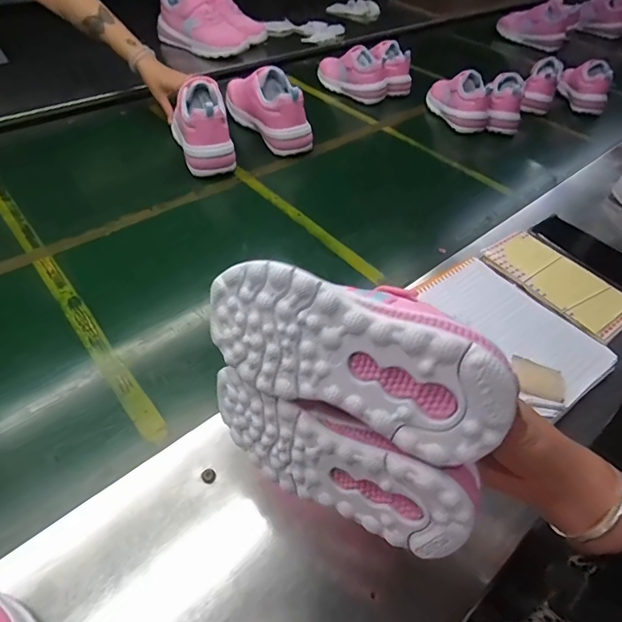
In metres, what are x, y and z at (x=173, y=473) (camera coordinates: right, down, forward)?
(-0.125, 0.148, 0.384)

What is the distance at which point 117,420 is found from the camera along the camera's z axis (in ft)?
1.449

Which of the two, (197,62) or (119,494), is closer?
(119,494)

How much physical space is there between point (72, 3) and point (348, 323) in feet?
3.046

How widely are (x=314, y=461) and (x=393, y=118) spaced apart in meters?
0.948

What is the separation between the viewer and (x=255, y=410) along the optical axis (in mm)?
299

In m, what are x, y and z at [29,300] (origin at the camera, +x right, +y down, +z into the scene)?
(-0.406, -0.016, 0.608)

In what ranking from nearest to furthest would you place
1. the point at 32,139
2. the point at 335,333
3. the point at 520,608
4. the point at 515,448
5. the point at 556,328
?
1. the point at 335,333
2. the point at 515,448
3. the point at 520,608
4. the point at 556,328
5. the point at 32,139

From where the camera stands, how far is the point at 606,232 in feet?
2.433

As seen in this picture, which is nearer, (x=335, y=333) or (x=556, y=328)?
(x=335, y=333)

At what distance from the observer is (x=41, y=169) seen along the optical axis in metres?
0.951

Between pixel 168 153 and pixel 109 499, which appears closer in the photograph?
pixel 109 499

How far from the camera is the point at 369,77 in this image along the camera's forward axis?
3.119 feet

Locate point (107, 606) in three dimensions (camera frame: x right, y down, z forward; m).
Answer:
(-0.152, 0.219, 0.313)

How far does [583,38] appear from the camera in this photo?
1.445 metres

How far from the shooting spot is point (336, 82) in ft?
3.280

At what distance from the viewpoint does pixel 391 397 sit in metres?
0.233

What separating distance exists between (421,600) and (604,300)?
18.79 inches

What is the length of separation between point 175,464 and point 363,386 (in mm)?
238

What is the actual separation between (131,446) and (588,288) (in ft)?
2.040

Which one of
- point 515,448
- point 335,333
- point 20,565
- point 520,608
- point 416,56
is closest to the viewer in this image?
point 335,333

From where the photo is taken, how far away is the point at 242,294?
267 mm

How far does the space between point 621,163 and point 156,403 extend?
3.171 feet
